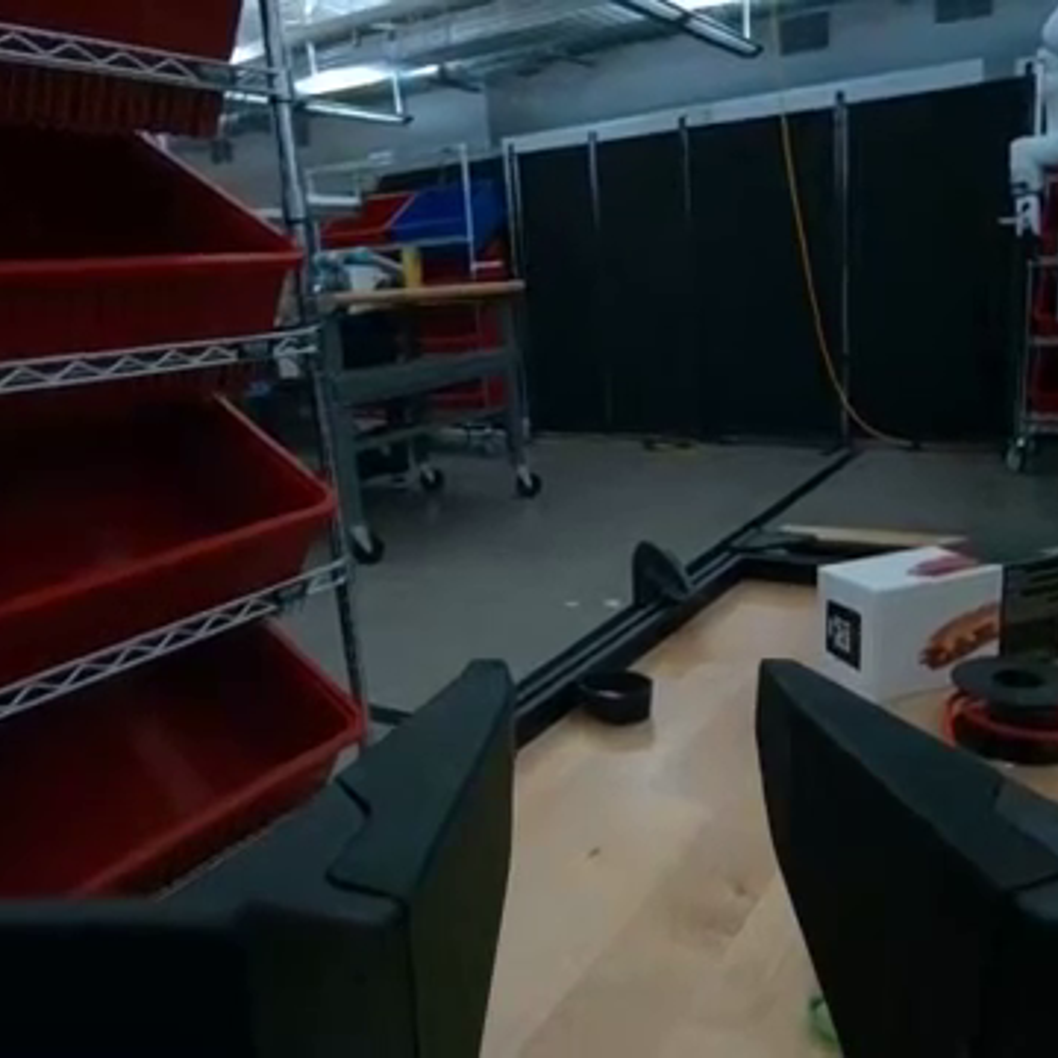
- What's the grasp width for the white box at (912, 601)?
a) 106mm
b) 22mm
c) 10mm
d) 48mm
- a
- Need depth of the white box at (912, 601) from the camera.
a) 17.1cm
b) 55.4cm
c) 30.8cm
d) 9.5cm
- b
